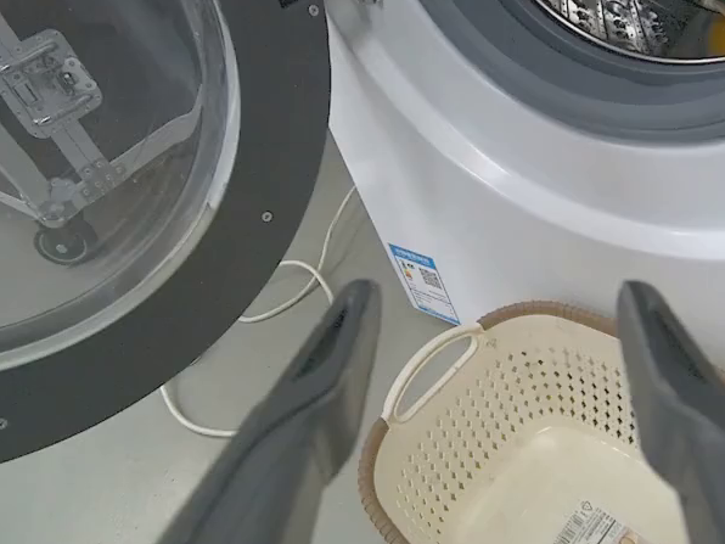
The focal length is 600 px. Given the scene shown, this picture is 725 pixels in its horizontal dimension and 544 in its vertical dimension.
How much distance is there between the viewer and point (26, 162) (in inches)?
15.19

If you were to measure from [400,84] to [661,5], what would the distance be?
0.362 meters

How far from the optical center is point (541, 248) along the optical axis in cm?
48.3

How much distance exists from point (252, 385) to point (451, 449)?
0.349 m

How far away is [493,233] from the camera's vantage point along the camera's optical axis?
0.520m

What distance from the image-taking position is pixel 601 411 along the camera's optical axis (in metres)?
0.534

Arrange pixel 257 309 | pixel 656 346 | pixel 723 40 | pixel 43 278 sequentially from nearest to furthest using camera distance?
pixel 656 346
pixel 43 278
pixel 723 40
pixel 257 309

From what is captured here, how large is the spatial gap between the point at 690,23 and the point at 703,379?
653mm

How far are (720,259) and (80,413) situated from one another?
0.436 metres

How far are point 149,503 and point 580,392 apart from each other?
508mm

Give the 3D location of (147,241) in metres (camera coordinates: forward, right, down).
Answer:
(0.436, -0.142, -0.021)

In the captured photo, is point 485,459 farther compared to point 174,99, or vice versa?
point 485,459

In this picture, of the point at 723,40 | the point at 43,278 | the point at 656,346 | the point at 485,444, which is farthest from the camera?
the point at 485,444

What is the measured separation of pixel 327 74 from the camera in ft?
1.509

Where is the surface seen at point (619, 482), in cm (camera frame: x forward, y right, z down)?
(51.6, 23.3, 19.4)

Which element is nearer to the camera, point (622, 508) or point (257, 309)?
point (622, 508)

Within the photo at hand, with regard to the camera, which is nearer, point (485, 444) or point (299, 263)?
point (485, 444)

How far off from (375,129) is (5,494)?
678 mm

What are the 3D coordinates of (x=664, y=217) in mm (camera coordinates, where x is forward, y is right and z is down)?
(385, 208, -38)

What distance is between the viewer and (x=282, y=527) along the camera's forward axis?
7.1cm

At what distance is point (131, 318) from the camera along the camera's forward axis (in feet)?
1.428

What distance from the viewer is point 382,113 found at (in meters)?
0.519

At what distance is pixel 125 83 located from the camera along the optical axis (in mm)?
397
